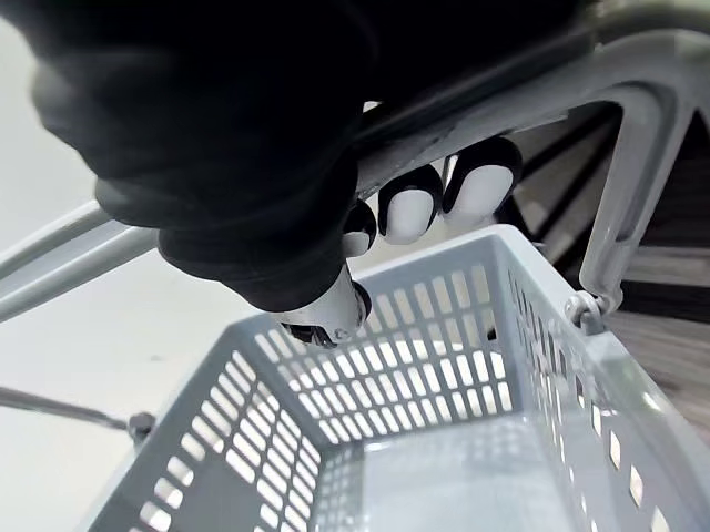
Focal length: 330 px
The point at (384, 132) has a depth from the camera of 7 cm.
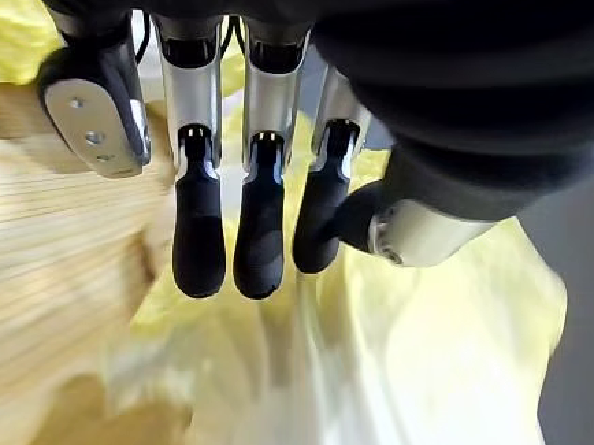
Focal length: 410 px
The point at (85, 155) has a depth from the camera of 11 cm.
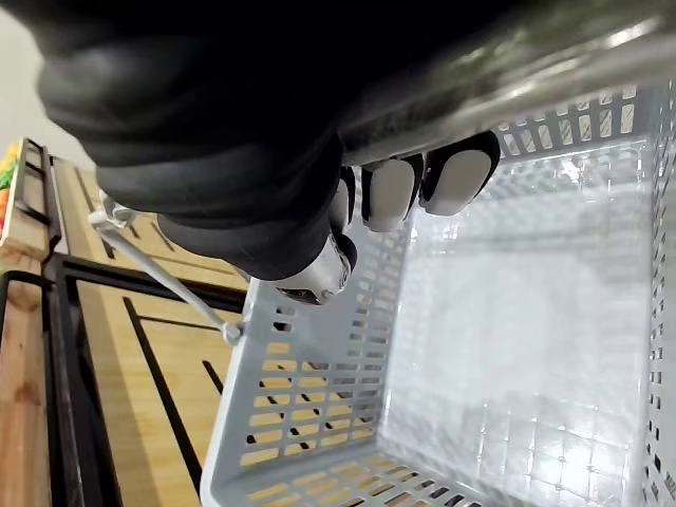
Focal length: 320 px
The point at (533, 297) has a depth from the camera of 28 cm.
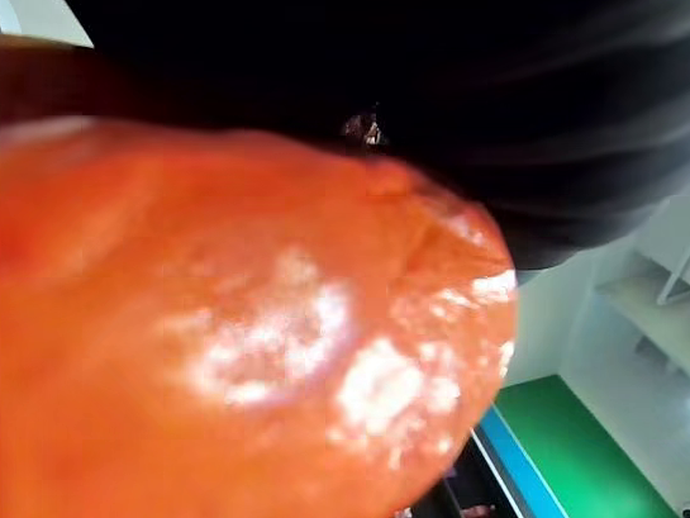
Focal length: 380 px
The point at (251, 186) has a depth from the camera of 9 cm.
